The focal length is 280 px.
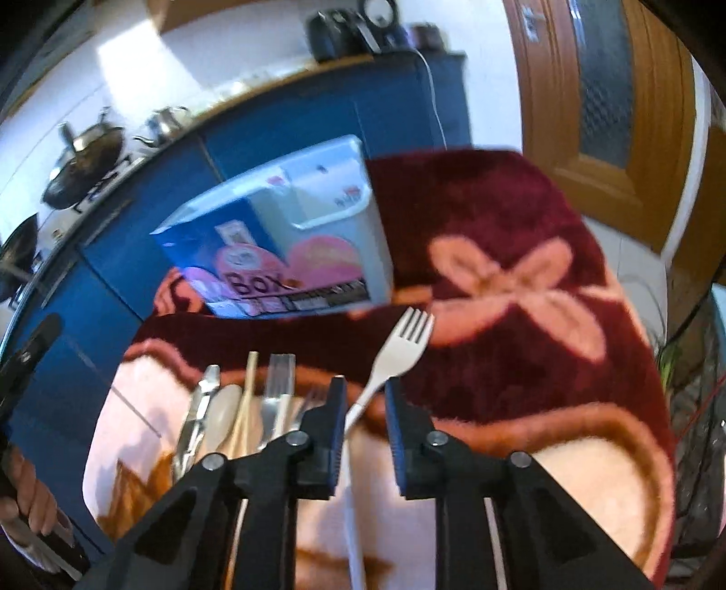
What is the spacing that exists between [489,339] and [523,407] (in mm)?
52

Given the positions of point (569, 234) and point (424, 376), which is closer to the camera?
point (424, 376)

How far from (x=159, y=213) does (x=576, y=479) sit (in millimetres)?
764

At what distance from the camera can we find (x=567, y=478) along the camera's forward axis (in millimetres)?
102

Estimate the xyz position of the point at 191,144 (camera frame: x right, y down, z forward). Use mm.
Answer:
(-390, -387, 451)

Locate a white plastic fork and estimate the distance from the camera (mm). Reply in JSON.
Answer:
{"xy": [395, 354], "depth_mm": 180}

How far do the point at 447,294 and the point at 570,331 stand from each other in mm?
107

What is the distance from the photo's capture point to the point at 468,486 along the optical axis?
0.185 feet

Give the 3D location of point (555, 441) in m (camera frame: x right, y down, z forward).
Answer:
(0.108, 0.072, 0.118)

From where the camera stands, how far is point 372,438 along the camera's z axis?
6.00 inches

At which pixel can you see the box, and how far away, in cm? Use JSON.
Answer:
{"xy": [290, 245], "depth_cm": 17.7}

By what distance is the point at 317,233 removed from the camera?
6.78 inches

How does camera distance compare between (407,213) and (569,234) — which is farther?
(407,213)

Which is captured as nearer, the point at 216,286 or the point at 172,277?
the point at 216,286

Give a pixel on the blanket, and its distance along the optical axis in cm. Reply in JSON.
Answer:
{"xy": [499, 282], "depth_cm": 21.9}

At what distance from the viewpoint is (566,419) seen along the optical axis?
12.3 centimetres

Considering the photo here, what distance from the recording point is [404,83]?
0.752 metres

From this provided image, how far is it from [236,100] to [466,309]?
670mm

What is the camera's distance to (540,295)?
181 mm

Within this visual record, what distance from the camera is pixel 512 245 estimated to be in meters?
0.224
